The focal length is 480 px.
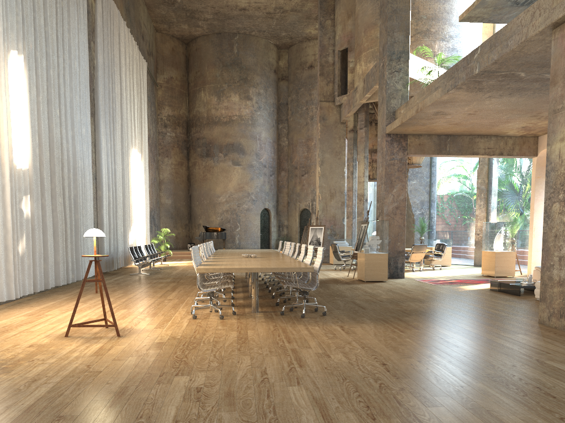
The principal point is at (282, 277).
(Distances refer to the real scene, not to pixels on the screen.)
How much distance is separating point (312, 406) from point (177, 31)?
25.9 metres

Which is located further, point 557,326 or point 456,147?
point 456,147

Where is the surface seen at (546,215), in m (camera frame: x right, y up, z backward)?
(3.51, 0.82, -6.44)

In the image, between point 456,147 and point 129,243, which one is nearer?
point 456,147

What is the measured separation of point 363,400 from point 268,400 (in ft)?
2.31

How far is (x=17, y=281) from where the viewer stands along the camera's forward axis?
851 cm

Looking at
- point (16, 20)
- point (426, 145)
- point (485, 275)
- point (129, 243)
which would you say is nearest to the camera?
point (16, 20)

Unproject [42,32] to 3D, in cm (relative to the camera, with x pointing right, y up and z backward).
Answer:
(-486, 495, -982)

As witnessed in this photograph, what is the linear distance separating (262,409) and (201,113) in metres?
24.8

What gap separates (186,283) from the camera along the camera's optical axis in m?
11.9

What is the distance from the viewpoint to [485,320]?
6856mm

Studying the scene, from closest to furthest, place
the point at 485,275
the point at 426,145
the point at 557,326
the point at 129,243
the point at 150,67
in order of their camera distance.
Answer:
1. the point at 557,326
2. the point at 426,145
3. the point at 485,275
4. the point at 129,243
5. the point at 150,67

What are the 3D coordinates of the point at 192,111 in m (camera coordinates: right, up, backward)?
(-4.91, 9.02, -26.40)

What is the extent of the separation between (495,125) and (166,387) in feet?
36.3

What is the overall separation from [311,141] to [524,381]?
23.8m

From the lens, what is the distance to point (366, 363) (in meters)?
4.59

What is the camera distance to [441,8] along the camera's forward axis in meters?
15.3

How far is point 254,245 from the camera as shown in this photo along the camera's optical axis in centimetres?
2634

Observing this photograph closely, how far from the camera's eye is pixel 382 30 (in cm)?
1301

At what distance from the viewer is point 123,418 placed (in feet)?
10.5

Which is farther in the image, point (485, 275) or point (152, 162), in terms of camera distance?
point (152, 162)

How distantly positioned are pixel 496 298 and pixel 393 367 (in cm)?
556

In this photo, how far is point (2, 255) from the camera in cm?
804
